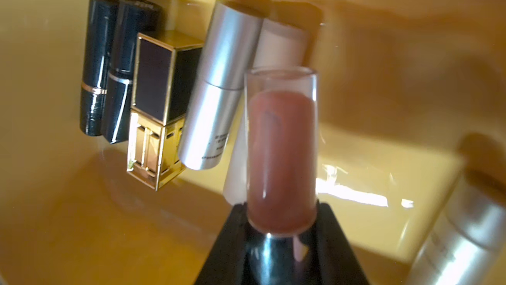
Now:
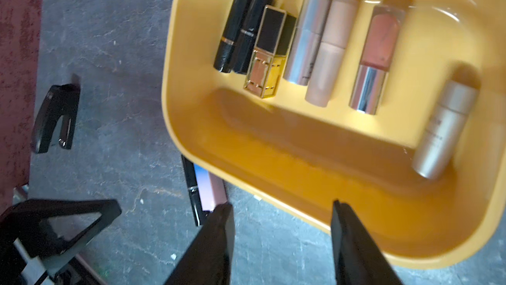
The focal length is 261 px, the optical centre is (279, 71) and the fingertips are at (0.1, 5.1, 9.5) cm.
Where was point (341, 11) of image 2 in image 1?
[276, 50]
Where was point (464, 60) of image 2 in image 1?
[494, 136]
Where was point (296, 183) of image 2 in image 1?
out of view
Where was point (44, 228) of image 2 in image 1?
out of view
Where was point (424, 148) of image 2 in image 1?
out of view
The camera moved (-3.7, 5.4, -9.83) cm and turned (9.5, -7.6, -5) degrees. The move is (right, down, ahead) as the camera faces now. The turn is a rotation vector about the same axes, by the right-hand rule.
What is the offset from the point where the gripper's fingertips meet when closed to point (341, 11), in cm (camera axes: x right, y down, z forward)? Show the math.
In image 1: (276, 50)
Lens distortion: small
Without the rotation = (276, 50) rotated by (-9.5, 7.6, 5) degrees = (311, 95)
Disparity in y = 95 − 11 = 84 px
Pixels from centre = 95 − 71 = 24 px
Depth = (focal length × move down − pixels from centre × move ahead) / disparity = (261 × 5.4 − 24 × (-9.83)) / 84 = (1409.4 − (-235.92)) / 84 = 1645.32 / 84 = 19.6 cm
Right of the camera ≈ 4.7 cm
Down from the camera ≈ -4.2 cm
Offset = (right, down, depth) − fingertips = (4.7, -4.2, 19.6) − (0.1, 5.1, 9.5) = (4.6, -9.3, 10.1) cm
Would the fingertips close on that exact spot? no
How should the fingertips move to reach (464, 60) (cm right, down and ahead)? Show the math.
In image 1: (494, 136)
Lens distortion: small
Without the rotation = (494, 136) rotated by (-9.5, 7.6, 5) degrees = (568, 222)
Disparity in y = 222 − 60 = 162 px
Pixels from centre = 222 − 71 = 151 px
Depth = (focal length × move down − pixels from centre × move ahead) / disparity = (261 × 5.4 − 151 × (-9.83)) / 162 = (1409.4 − (-1484.33)) / 162 = 2893.73 / 162 = 17.9 cm
Right of the camera = (x − centre x) × depth / focal length = (464 − 279) × 17.9 / 261 = 12.7 cm
Down from the camera = (y − centre y) × depth / focal length = (60 − 71) × 17.9 / 261 = -0.8 cm
Offset = (right, down, depth) − fingertips = (12.7, -0.8, 17.9) − (0.1, 5.1, 9.5) = (12.6, -5.9, 8.4) cm
Would the fingertips close on that exact spot? no
